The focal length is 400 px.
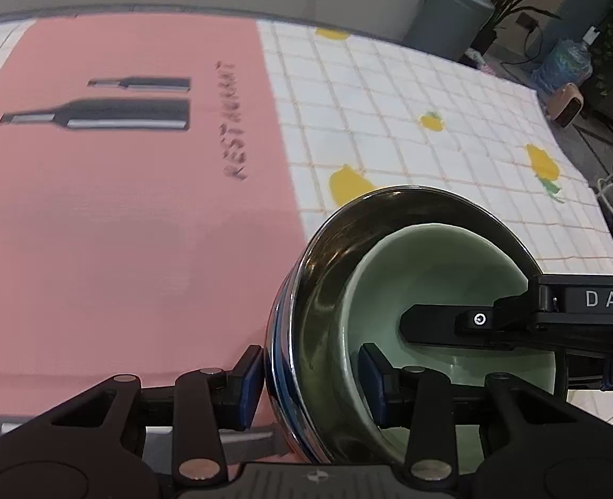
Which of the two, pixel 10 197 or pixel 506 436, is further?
pixel 10 197

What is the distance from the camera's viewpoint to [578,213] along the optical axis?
0.478 m

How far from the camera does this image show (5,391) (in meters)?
0.170

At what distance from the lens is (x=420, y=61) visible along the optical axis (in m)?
0.540

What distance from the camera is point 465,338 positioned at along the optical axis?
13.7cm

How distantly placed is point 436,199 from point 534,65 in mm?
2652

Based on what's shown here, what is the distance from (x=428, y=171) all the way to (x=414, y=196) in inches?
10.02

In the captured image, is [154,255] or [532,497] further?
[154,255]

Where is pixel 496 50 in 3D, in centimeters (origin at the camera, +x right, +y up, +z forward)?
(113.5, 120.8, 198.3)

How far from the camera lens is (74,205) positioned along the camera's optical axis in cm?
24.7

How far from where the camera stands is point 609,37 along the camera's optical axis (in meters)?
1.698

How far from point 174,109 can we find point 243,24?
0.207 metres

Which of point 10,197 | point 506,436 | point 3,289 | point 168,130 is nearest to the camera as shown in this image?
point 506,436

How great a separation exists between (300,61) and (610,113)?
2.896 metres

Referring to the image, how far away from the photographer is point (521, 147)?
19.95 inches

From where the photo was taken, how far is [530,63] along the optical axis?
205.8 centimetres

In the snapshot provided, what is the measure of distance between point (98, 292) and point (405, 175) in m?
0.286

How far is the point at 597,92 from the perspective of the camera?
198.7 cm

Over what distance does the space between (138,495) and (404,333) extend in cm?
12.1

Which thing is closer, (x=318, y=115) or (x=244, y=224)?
(x=244, y=224)

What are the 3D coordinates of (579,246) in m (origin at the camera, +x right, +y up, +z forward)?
(0.357, 0.007, 0.432)

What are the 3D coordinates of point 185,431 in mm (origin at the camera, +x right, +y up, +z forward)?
(-24, -36, 71)

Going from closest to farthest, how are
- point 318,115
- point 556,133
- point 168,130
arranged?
point 168,130
point 318,115
point 556,133
